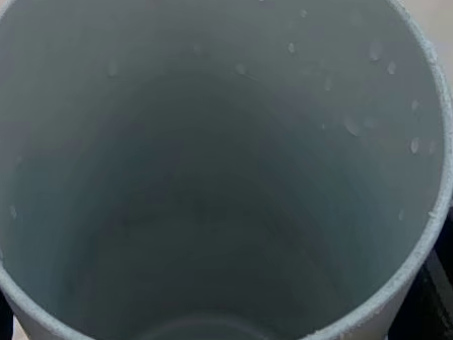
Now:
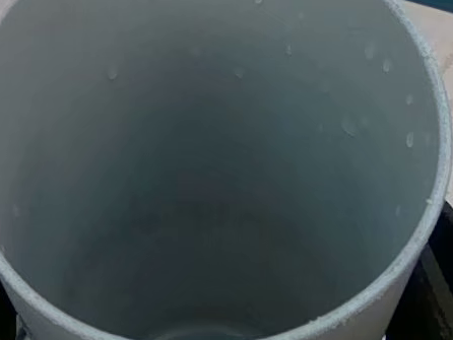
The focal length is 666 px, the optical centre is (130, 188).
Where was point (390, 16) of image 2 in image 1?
on the gripper
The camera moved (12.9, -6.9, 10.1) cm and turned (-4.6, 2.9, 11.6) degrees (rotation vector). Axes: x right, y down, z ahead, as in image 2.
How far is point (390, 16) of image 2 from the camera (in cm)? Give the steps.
In image 1: it moves with the camera, so can't triangulate
Estimated depth ≈ 9.1 cm
